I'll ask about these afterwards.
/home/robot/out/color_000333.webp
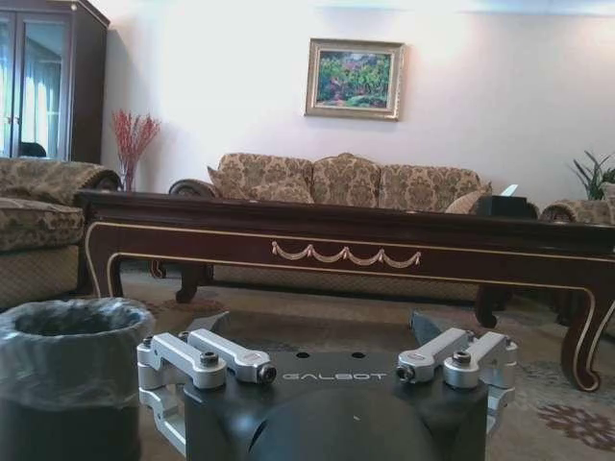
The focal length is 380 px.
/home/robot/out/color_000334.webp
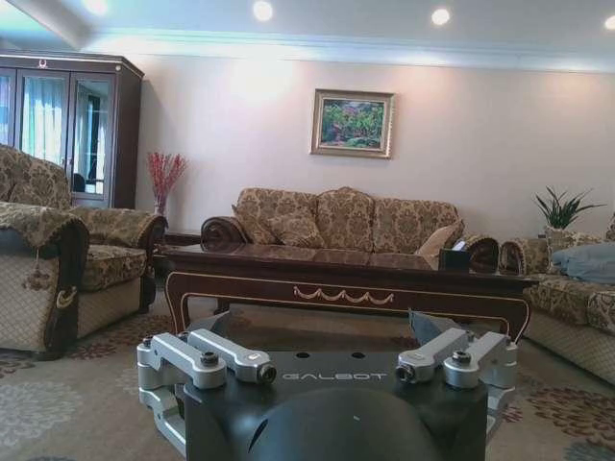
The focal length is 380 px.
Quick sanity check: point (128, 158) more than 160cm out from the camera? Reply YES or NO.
YES.
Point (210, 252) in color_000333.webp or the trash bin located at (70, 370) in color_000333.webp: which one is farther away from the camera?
point (210, 252) in color_000333.webp
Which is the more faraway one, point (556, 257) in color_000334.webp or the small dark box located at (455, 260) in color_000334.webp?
point (556, 257) in color_000334.webp
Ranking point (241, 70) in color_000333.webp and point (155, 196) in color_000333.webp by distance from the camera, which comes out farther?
point (241, 70) in color_000333.webp
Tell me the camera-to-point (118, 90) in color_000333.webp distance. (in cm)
330
